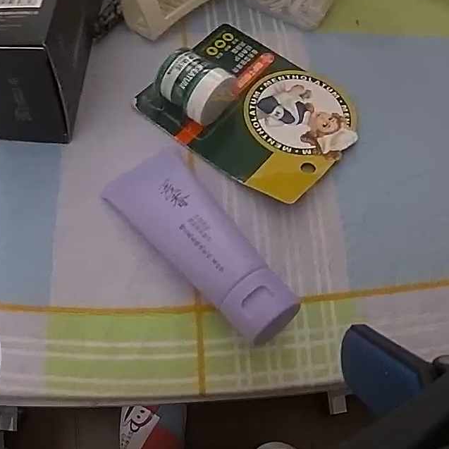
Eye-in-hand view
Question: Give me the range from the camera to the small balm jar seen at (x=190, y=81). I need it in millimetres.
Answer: 267 mm

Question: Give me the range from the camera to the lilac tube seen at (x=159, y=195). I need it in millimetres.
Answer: 254 mm

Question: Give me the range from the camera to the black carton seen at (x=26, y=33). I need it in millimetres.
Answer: 218 mm

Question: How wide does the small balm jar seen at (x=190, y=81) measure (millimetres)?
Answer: 29 mm

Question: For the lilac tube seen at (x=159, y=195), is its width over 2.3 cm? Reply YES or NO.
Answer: YES

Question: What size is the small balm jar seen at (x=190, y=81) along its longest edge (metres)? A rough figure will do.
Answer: 0.04 m

